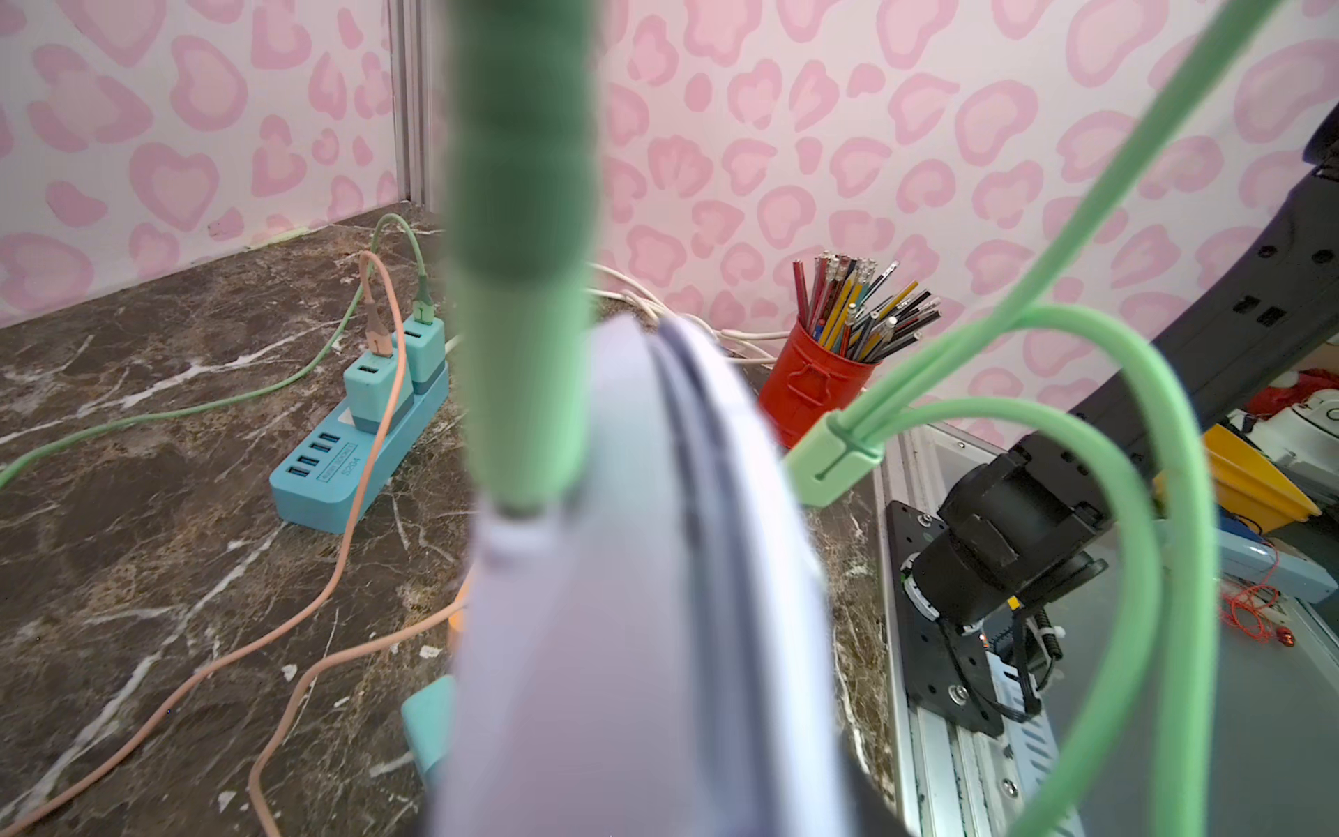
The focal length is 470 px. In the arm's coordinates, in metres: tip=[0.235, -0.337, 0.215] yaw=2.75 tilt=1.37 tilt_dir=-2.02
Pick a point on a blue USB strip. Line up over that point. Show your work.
Blue USB strip: pixel (354, 472)
Going straight down, the gripper lands: below the image
Gap right in the image ≈ -0.158 m
Gap up in the image ≈ 0.179 m
Image right, in the arm's axes = (cos(yaw), sin(yaw)) = (cos(2.75), sin(2.75)) = (-0.924, 0.382)
Image up, in the arm's axes = (-sin(yaw), cos(yaw)) = (-0.382, -0.924)
Move = gap right × image right + gap up × image up = -0.158 × (-0.924, 0.382) + 0.179 × (-0.382, -0.924) = (0.078, -0.226) m
Goal = tip + move = (0.235, -0.337) + (0.078, -0.226) = (0.313, -0.563) m
Length of the move = √(0.078² + (-0.226)²) = 0.239 m
Lined up before the move (within 0.02 m)? 0.239 ≥ 0.02, so no
